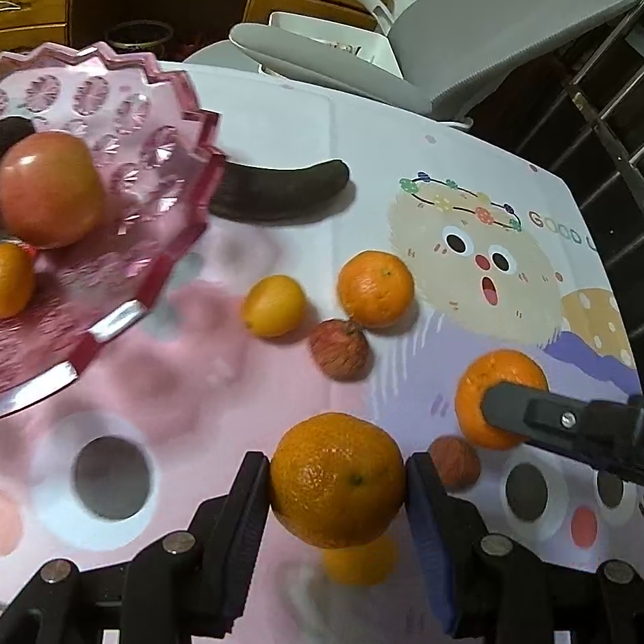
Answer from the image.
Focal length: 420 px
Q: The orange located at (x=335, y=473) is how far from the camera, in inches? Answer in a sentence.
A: The orange located at (x=335, y=473) lies at roughly 4.2 inches from the camera.
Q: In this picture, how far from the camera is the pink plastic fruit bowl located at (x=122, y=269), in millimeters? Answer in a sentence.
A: Measured from the camera, the pink plastic fruit bowl located at (x=122, y=269) is 179 millimeters away.
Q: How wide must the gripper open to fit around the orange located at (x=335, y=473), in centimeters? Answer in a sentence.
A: The real-world width of the orange located at (x=335, y=473) is close to 3.7 centimeters.
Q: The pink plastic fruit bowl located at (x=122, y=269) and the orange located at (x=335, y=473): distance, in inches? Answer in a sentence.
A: As the crow flies, the pink plastic fruit bowl located at (x=122, y=269) to the orange located at (x=335, y=473) is 5.6 inches.
